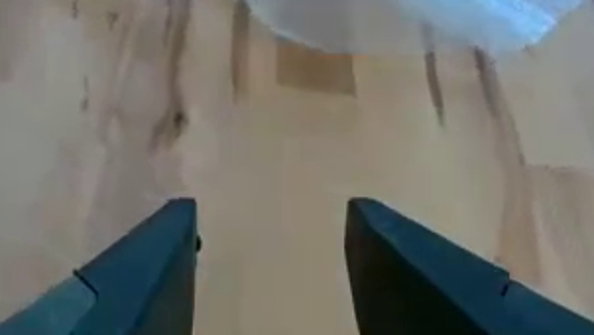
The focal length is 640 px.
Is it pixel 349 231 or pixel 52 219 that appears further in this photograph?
pixel 52 219

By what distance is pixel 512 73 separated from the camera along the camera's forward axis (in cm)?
39.5

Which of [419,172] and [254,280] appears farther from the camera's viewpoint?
[419,172]

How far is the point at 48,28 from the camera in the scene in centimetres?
32.9

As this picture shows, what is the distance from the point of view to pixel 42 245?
0.252 metres

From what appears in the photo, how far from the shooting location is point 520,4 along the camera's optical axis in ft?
1.461

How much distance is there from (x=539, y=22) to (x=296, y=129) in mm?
209

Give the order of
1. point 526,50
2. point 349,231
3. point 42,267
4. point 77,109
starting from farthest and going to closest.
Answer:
point 526,50
point 77,109
point 42,267
point 349,231

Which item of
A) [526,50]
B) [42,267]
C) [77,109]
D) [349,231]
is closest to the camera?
[349,231]

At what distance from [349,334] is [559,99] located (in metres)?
0.211

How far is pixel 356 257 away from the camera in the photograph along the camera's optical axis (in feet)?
0.332

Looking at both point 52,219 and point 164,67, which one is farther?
point 164,67

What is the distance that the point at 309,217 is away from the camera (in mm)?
294

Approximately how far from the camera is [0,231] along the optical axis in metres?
0.251

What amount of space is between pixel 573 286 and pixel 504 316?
0.849 feet

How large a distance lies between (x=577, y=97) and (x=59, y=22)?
302 mm

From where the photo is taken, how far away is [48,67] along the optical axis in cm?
31.1

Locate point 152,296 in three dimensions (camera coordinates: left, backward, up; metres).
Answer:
(0.016, -0.069, -0.014)

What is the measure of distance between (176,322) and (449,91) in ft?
1.022

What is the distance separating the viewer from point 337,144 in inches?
12.83

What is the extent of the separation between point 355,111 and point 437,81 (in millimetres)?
61

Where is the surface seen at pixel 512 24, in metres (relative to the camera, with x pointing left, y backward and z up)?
(-0.139, -0.429, 0.094)

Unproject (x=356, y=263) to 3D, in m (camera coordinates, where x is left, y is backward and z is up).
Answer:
(-0.009, -0.101, -0.014)
